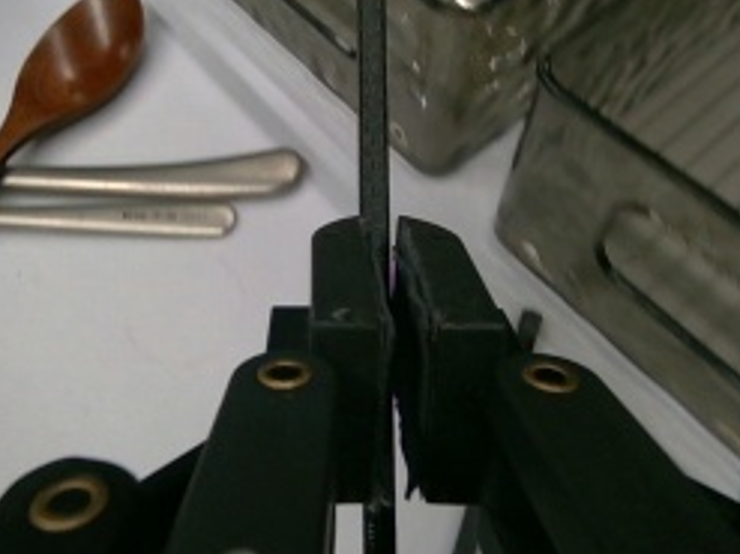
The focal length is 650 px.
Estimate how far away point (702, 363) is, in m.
0.162
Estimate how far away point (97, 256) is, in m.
0.221
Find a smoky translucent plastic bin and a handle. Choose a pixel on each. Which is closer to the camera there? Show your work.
Smoky translucent plastic bin: at (708, 223), depth ≈ 13.3 cm
Handle: at (256, 175), depth ≈ 22.6 cm
Depths: 13.3 < 22.6
Closer: smoky translucent plastic bin
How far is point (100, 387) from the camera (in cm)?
19.8
